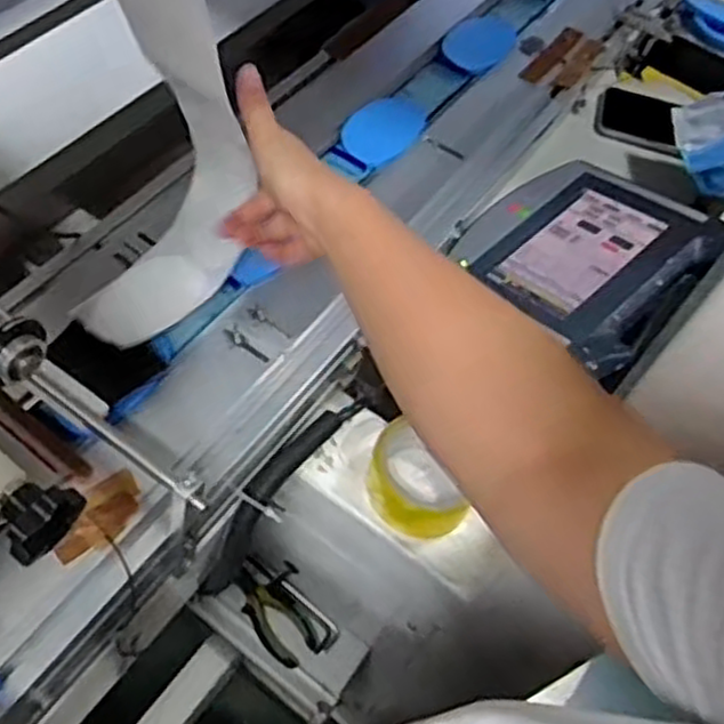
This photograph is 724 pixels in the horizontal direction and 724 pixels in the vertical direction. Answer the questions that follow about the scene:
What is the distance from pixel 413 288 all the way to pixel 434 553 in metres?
0.314

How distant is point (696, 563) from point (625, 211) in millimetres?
539

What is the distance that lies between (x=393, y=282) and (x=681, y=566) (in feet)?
0.720

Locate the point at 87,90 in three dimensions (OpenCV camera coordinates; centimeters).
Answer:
(-26.7, -26.4, 75.7)

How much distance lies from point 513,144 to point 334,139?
18.6 cm

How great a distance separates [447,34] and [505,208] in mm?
276

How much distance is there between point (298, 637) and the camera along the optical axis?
903mm

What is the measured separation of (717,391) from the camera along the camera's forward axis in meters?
0.375

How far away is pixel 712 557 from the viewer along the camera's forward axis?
0.947ft

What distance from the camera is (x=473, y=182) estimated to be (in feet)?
2.685

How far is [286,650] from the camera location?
89.6cm

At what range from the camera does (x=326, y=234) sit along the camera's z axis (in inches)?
19.29

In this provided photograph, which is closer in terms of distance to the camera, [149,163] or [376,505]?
[376,505]

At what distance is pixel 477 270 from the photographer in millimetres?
743

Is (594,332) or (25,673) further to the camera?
(594,332)

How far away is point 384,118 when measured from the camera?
86.4 cm

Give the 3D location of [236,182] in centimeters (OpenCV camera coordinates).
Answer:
(-9.7, -14.0, 61.6)

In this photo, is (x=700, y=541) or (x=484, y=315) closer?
(x=700, y=541)

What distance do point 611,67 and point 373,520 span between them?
0.629m

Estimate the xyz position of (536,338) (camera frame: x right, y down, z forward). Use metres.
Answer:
(0.088, -0.012, 0.421)

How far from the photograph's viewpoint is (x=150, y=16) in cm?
43.6

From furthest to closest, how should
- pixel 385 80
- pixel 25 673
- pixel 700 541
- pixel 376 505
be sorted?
pixel 385 80 > pixel 376 505 > pixel 25 673 > pixel 700 541

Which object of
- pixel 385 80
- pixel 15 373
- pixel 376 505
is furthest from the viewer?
pixel 385 80
